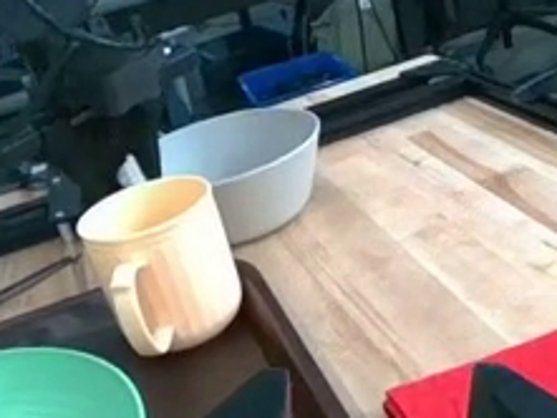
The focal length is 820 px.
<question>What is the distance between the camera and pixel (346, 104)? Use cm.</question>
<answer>86</answer>
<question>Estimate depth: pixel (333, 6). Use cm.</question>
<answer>354</answer>
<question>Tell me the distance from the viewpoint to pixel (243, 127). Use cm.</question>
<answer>74</answer>
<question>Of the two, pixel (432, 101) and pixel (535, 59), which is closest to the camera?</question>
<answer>pixel (432, 101)</answer>
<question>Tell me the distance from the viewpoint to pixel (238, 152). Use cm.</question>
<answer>74</answer>
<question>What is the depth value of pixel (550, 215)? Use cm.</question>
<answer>56</answer>
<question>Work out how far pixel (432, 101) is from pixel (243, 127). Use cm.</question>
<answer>21</answer>
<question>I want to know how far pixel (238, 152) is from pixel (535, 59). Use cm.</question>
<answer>305</answer>
